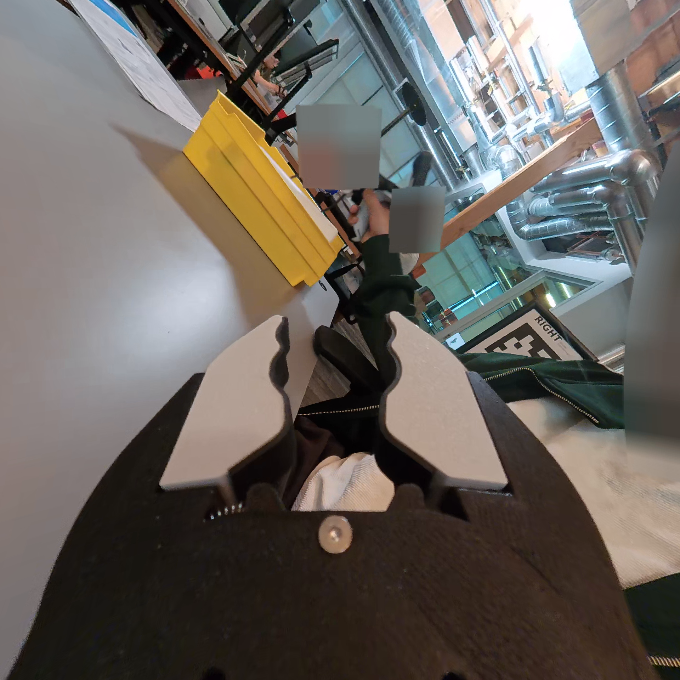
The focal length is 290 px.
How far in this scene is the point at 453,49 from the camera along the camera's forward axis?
3649 millimetres

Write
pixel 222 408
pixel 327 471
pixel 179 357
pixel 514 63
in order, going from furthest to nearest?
1. pixel 514 63
2. pixel 327 471
3. pixel 179 357
4. pixel 222 408

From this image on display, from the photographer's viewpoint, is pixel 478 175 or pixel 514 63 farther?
pixel 478 175

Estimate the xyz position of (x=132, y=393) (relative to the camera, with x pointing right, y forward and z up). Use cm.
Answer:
(-12.4, 17.1, -3.2)

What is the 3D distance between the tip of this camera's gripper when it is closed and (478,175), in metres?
5.824

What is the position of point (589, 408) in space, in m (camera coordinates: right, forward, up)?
(0.260, 0.297, -0.071)

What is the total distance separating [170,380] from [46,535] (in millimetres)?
98

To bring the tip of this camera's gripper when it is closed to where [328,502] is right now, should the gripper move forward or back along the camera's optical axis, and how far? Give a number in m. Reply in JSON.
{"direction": "forward", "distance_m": 0.143}

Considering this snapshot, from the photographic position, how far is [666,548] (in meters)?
0.213

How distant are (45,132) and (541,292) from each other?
5.051m

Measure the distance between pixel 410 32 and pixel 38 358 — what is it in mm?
6051

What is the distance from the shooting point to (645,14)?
2.125 meters

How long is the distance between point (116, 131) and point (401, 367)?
0.425 metres

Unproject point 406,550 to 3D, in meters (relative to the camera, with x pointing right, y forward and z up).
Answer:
(0.011, 0.048, -0.035)

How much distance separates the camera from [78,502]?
12.5 cm

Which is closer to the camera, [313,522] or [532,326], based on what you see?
[313,522]

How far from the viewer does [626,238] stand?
2.247 meters

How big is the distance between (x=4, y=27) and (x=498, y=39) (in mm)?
4751

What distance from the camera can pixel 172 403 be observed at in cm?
8.1

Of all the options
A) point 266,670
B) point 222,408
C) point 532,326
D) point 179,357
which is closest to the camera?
point 266,670

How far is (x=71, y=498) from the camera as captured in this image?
0.406ft

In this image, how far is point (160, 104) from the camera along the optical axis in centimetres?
47.6

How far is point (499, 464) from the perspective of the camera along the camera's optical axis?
0.214 ft

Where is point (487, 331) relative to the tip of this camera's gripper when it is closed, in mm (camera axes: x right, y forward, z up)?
(495, 813, 19)

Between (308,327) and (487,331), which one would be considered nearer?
(308,327)

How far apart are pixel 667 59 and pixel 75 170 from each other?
392.0 cm

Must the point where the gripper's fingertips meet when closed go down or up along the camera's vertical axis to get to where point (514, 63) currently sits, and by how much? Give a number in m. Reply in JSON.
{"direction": "up", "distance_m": 2.936}
